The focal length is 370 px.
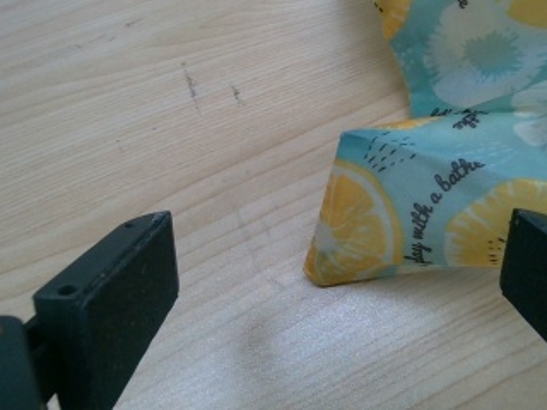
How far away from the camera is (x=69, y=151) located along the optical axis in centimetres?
19.3

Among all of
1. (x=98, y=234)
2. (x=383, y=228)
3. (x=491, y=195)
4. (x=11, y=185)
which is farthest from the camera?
(x=11, y=185)

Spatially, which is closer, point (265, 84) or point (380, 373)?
point (380, 373)

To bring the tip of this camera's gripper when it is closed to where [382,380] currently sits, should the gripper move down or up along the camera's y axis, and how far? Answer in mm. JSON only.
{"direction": "down", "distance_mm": 50}

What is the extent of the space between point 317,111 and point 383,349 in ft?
0.361

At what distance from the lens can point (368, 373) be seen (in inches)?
4.74

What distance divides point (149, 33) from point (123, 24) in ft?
0.074

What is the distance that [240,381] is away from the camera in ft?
0.415

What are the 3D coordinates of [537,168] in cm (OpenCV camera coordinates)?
(7.5, -1.0, 10.0)

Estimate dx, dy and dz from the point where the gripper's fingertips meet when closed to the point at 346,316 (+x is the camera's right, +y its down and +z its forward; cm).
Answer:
(0.8, 3.2, 1.8)

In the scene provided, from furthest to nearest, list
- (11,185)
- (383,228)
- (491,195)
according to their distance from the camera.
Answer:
(11,185) → (383,228) → (491,195)

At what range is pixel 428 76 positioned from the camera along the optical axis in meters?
0.159

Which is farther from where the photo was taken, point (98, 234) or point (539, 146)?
point (98, 234)

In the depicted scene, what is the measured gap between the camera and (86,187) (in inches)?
7.09

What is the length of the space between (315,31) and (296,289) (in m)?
0.146

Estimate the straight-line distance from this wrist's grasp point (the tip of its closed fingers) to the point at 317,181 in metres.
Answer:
0.050

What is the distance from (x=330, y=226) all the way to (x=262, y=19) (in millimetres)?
150

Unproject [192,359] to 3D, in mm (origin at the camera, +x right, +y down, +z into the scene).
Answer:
(-28, 55, 133)

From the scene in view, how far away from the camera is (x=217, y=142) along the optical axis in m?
0.179

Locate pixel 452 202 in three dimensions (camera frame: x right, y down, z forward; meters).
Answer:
(0.055, -0.001, 0.111)

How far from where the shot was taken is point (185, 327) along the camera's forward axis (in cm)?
13.9

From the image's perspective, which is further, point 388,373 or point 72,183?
point 72,183

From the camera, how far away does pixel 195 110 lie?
0.630 feet

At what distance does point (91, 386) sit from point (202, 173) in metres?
0.117

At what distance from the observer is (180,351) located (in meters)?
0.135

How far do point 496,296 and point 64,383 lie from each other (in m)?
0.128

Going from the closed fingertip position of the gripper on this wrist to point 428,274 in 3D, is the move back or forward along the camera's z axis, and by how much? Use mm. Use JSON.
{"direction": "forward", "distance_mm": 19}
